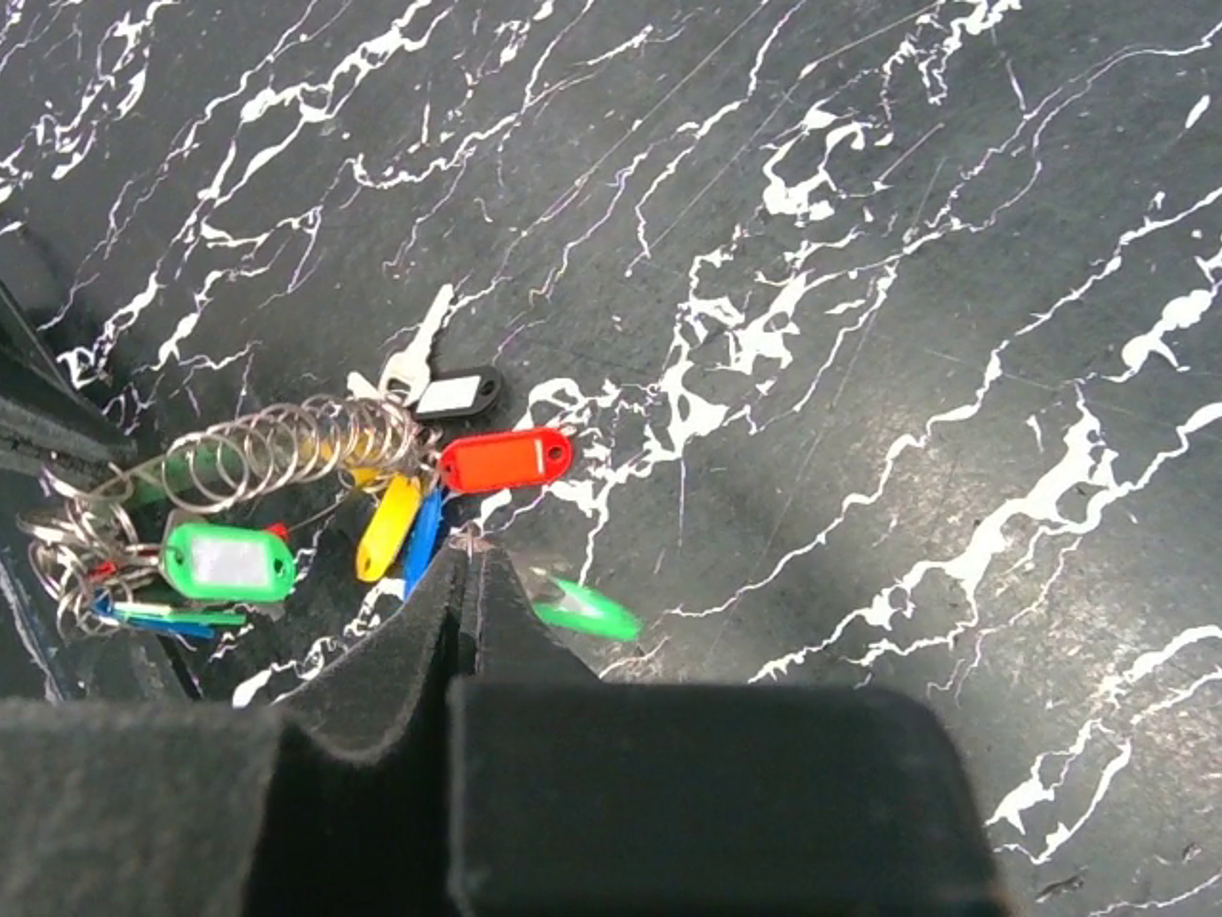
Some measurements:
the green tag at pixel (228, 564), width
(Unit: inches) around 0.8 inches
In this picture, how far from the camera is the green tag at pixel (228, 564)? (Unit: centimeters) around 23.1 centimeters
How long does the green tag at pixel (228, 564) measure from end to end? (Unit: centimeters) around 3.7 centimeters
